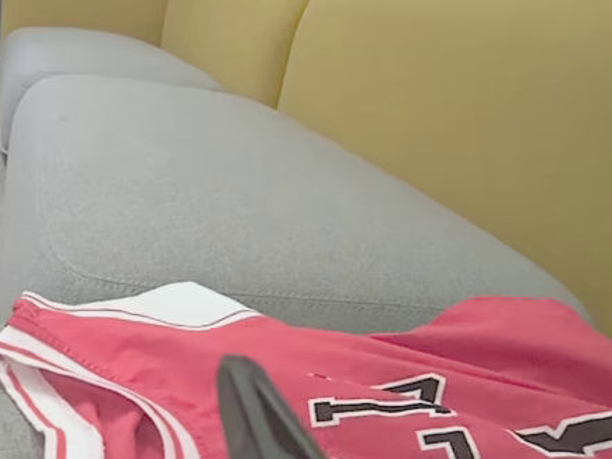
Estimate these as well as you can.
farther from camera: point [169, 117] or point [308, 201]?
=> Point [169, 117] is the more distant one.
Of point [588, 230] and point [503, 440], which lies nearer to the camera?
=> Point [503, 440] is closer to the camera.
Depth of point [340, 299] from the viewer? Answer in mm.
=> Roughly 624 millimeters.
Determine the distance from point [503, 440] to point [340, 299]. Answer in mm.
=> I'd say 322 millimeters.
